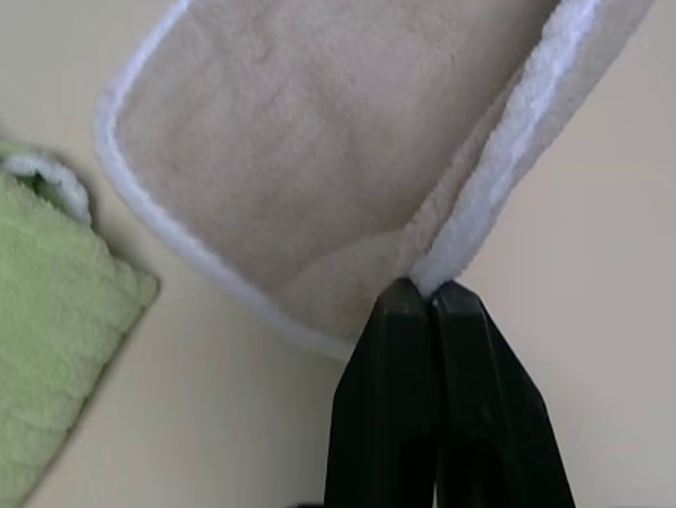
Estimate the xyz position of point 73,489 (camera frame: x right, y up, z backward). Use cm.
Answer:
(-9.8, -8.8, -22.1)

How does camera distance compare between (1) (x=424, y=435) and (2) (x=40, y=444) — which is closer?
(1) (x=424, y=435)

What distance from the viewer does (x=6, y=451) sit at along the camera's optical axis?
0.192 m

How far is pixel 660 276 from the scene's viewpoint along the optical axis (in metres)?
0.203

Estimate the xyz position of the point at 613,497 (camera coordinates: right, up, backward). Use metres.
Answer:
(0.095, -0.084, -0.195)

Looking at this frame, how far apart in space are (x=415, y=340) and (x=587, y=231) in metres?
0.141

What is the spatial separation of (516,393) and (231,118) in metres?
0.136

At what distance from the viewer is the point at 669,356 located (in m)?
0.198

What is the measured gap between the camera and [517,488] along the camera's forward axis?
0.068 metres

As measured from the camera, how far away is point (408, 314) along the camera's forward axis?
100mm

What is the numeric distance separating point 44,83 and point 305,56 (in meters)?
0.132

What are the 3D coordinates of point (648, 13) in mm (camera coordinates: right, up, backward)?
(122, 94, -217)

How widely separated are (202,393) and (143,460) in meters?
0.032

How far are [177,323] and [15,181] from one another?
0.075 m

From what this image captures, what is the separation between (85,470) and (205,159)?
5.02 inches

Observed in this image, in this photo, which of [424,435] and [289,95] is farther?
[289,95]

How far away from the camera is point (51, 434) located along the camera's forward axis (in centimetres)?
19.9

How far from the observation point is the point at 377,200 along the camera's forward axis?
0.179m

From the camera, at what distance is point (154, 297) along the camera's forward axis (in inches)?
8.73

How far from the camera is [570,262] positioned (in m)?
0.208
